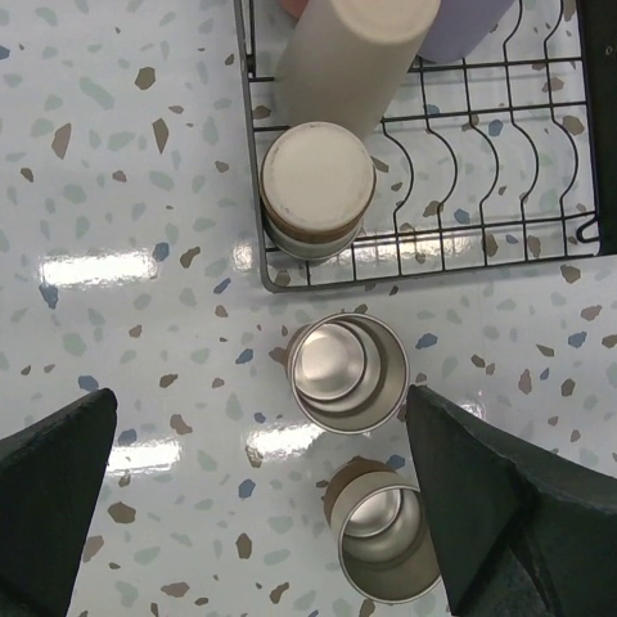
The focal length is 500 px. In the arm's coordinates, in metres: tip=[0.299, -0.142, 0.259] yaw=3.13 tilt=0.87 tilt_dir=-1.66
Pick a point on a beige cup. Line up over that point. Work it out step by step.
Beige cup: pixel (374, 510)
Spot straight below the gripper: (243, 351)
Error right in the picture ≈ 0.106 m
Error up in the picture ≈ -0.129 m
Picture right, in the arm's axes = (cos(yaw), sin(yaw)) = (cos(3.13), sin(3.13)) = (-1.000, 0.012)
Picture up, in the arm's axes = (-sin(yaw), cos(yaw)) = (-0.012, -1.000)
Move = error right * picture right + error up * picture up = 0.106 * (-1.000, 0.012) + (-0.129) * (-0.012, -1.000) = (-0.104, 0.130) m
Goal = tip + move = (0.299, -0.142) + (-0.104, 0.130) = (0.195, -0.012) m
Length of the move = sqrt((-0.104)^2 + 0.130^2) = 0.166 m
Lined up already (within 0.02 m)? 0.166 >= 0.02, so no
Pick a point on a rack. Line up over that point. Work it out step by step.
Rack: pixel (508, 151)
Spot straight below the gripper: (243, 351)
Error right in the picture ≈ 0.219 m
Error up in the picture ≈ 0.169 m
Picture right, in the arm's axes = (cos(yaw), sin(yaw)) = (cos(3.13), sin(3.13)) = (-1.000, 0.012)
Picture up, in the arm's axes = (-sin(yaw), cos(yaw)) = (-0.012, -1.000)
Move = error right * picture right + error up * picture up = 0.219 * (-1.000, 0.012) + 0.169 * (-0.012, -1.000) = (-0.221, -0.166) m
Goal = tip + move = (0.299, -0.142) + (-0.221, -0.166) = (0.078, -0.308) m
Length of the move = sqrt((-0.221)^2 + (-0.166)^2) = 0.276 m
Lined up already (within 0.02 m)? 0.276 >= 0.02, so no
